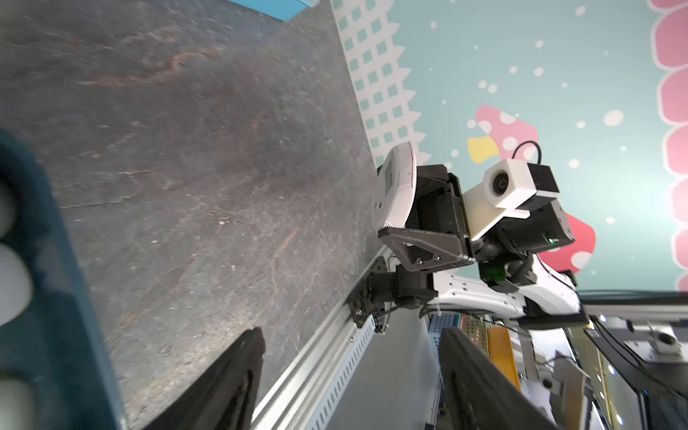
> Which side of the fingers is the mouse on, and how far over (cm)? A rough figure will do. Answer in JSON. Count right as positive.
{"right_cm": 4}
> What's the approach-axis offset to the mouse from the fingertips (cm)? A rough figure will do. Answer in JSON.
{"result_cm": 13}
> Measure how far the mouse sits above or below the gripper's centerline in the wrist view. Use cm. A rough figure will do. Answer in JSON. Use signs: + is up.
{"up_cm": 1}
